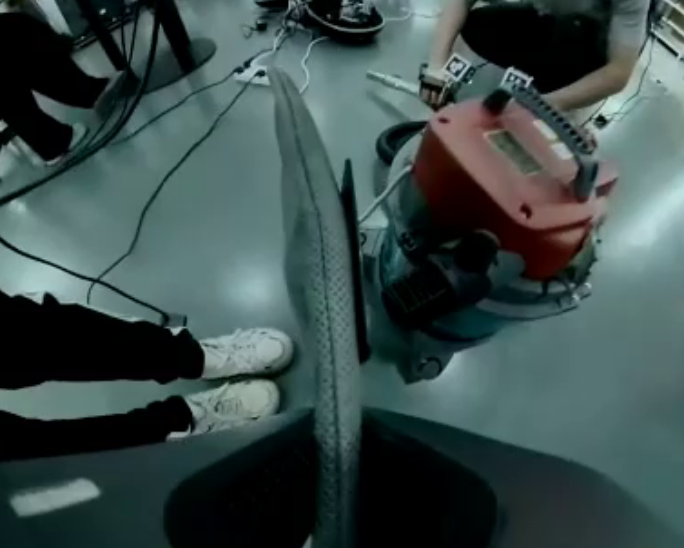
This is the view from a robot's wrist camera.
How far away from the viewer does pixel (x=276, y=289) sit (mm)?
666 mm
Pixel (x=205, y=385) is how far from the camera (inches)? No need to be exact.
23 in
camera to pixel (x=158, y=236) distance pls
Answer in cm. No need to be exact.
72 cm
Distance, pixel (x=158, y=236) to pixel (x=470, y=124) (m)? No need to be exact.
0.83 m
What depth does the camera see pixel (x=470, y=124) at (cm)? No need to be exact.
23 cm
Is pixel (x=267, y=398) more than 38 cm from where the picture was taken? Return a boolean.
true
